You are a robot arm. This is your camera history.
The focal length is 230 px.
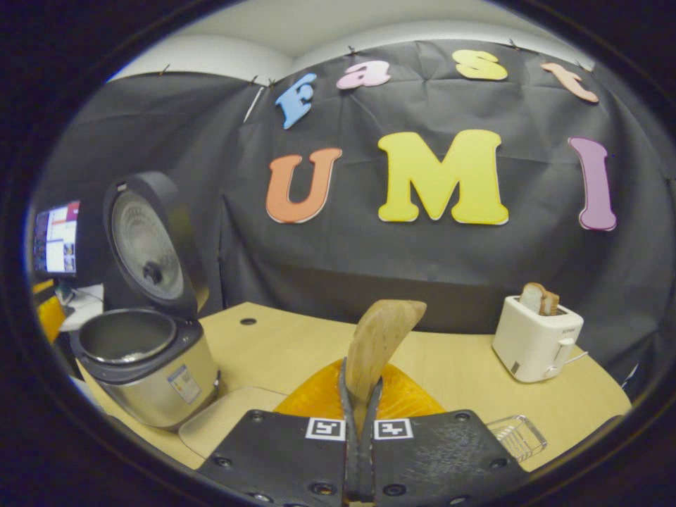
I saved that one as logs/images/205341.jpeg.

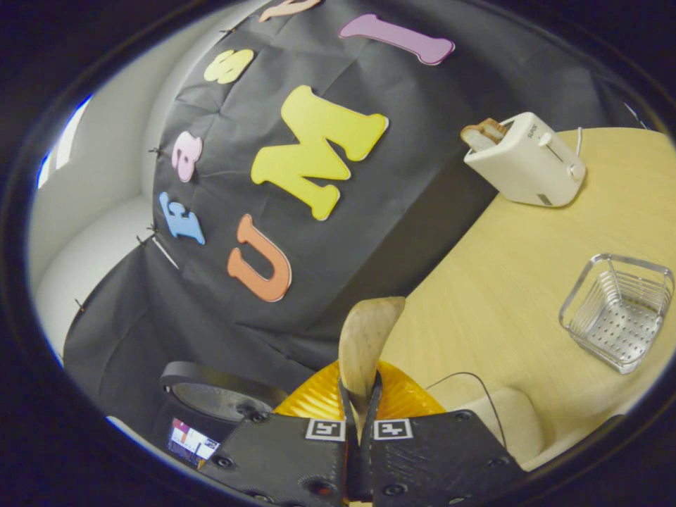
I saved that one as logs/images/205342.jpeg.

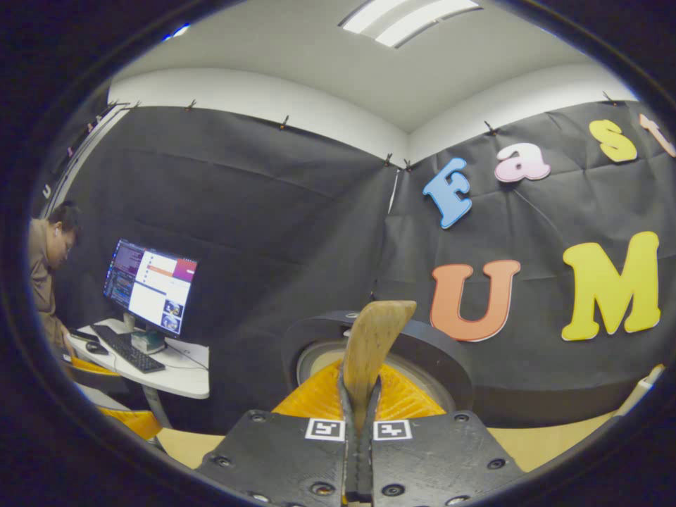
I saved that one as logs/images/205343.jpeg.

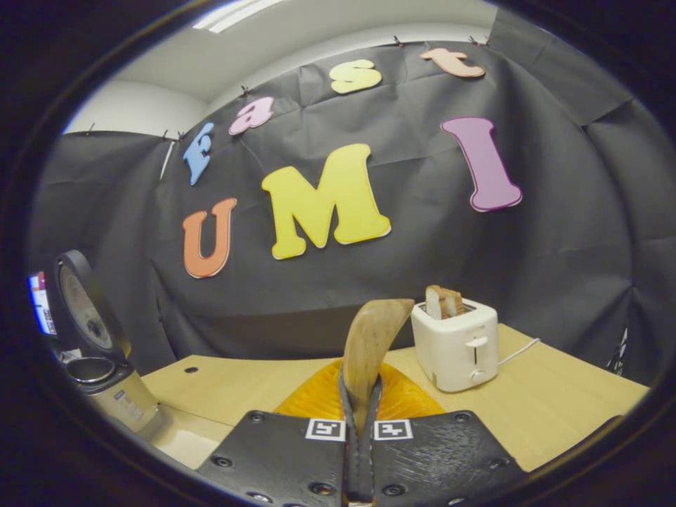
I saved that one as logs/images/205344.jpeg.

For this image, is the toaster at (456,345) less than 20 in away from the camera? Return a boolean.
True
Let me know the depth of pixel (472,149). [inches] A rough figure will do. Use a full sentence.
The range from the camera to pixel (472,149) is 19 in.
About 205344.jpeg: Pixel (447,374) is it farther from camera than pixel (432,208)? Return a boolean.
False
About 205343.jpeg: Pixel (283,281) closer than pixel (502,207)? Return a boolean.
False
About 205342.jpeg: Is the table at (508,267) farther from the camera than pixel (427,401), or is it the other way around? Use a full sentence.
Between the table at (508,267) and pixel (427,401), the more distant from the lens is the table at (508,267).
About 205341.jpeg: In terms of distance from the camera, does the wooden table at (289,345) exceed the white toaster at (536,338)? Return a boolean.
True
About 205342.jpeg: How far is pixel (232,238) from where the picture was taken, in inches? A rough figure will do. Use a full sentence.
Pixel (232,238) sits 33 in from the camera.
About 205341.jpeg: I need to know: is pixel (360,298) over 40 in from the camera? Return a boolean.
False
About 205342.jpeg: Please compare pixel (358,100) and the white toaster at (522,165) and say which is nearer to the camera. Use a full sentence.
Pixel (358,100) and the white toaster at (522,165) differ in depth, and the closer of them is the white toaster at (522,165).
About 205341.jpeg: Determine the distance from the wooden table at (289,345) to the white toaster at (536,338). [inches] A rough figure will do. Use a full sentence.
The white toaster at (536,338) lies at a distance from the wooden table at (289,345) of about 22 in.
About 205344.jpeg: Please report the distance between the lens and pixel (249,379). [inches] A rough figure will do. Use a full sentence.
The picture puts pixel (249,379) at a depth of 20 in.
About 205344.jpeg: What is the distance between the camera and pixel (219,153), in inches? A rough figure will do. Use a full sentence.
The distance between the camera and pixel (219,153) comes out to 34 in.
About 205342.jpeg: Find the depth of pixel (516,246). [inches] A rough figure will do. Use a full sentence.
The range from the camera to pixel (516,246) is 14 in.
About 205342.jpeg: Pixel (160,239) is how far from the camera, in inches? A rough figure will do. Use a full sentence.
From the lens, pixel (160,239) is about 42 in away.
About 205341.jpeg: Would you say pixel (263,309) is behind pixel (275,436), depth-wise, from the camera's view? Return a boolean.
True
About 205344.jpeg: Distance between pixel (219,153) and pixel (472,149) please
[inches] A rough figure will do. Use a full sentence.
The distance of pixel (219,153) from pixel (472,149) is about 39 in.
